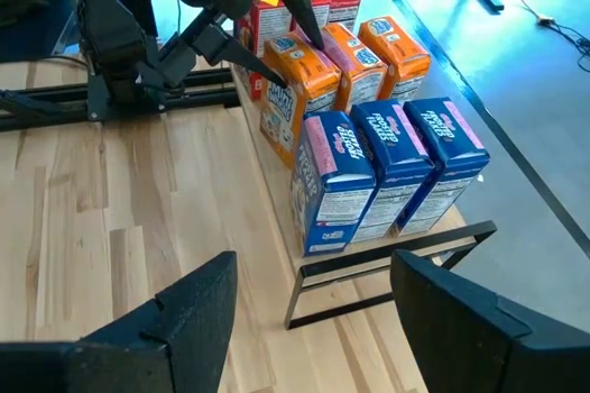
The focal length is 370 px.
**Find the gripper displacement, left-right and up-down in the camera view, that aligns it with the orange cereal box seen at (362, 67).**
Move the gripper 58 mm right and 54 mm up.

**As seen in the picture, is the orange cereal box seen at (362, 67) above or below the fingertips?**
In the picture, the orange cereal box seen at (362, 67) is above the fingertips.

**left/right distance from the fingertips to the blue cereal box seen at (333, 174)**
Approximately 23 mm right.

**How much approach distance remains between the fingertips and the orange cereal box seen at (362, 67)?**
Close to 248 mm.

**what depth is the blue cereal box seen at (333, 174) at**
253 mm.

